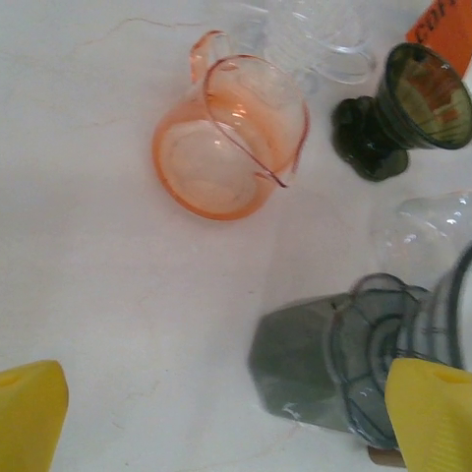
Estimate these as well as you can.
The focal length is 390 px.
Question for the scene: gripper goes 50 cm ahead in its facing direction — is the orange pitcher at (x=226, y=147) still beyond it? Nope
